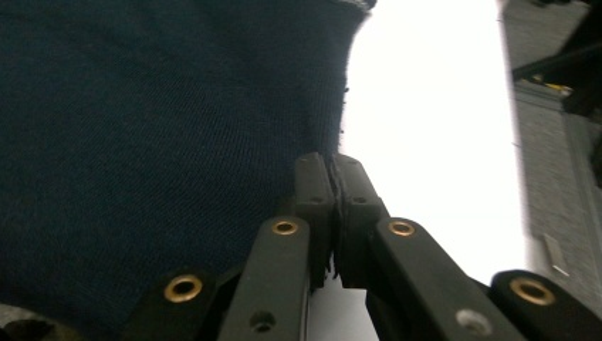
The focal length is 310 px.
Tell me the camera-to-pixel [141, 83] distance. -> 16.4 cm
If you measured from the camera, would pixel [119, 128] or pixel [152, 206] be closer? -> pixel [152, 206]
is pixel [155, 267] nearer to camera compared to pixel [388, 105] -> yes
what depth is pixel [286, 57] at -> 17.6 cm
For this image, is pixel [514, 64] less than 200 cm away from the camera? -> yes
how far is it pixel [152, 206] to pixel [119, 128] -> 5.0 cm
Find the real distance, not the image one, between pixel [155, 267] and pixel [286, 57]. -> 12.9 cm
